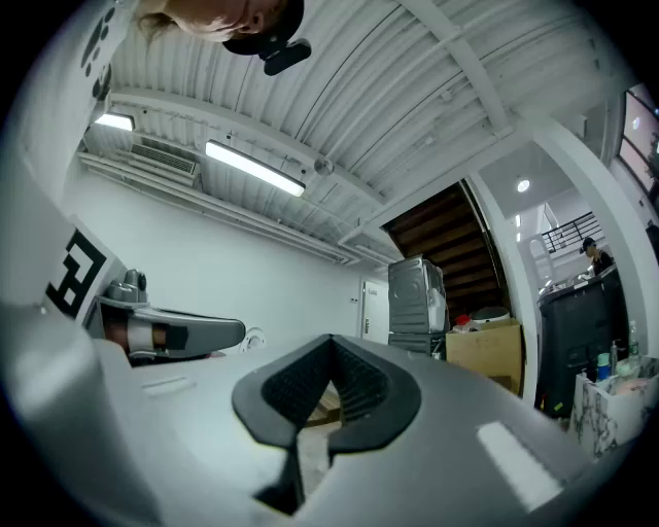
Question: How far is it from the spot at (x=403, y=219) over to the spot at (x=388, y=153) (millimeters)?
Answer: ~984mm

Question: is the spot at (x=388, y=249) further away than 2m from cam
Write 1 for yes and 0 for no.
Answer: 1

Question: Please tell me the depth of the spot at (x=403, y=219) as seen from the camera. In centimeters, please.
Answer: Approximately 213.6cm.

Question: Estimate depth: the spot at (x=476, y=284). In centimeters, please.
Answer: Somewhere near 200.9cm.

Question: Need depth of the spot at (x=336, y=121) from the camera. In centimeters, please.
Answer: The camera is 119.5cm from the spot at (x=336, y=121).

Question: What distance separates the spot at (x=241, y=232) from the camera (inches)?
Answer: 92.6in from the camera.

